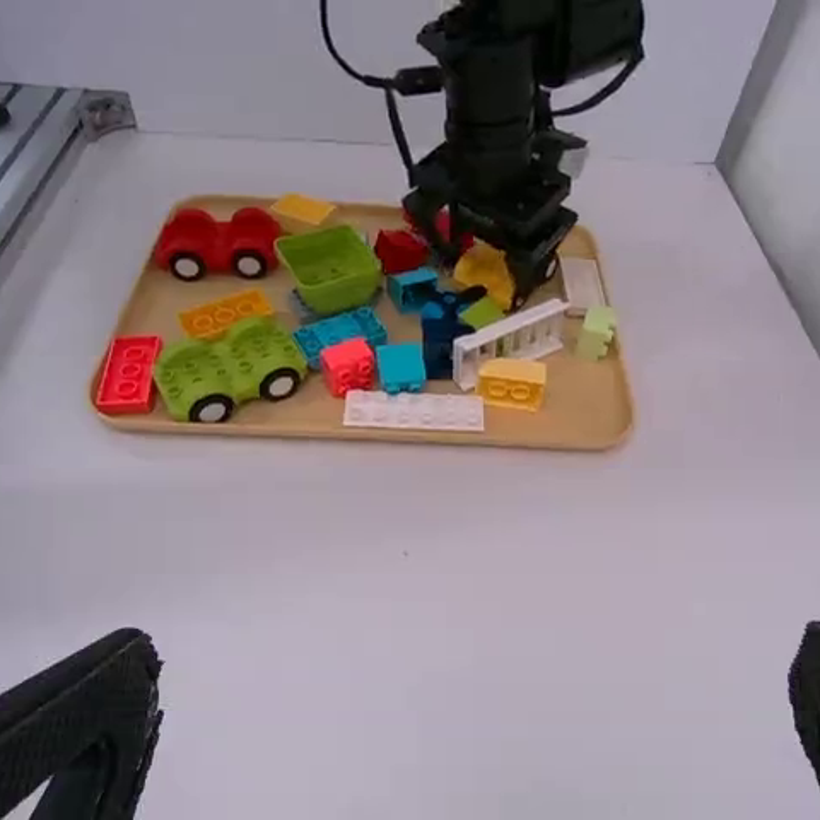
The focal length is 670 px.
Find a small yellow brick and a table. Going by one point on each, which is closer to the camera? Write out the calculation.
Small yellow brick: at (511, 385), depth: about 47.5 cm
Table: at (491, 547), depth: about 41.7 cm
Compare the depths: 41.7 < 47.5
Answer: table
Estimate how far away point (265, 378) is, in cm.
45.0
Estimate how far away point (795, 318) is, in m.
0.597
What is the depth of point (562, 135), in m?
0.504
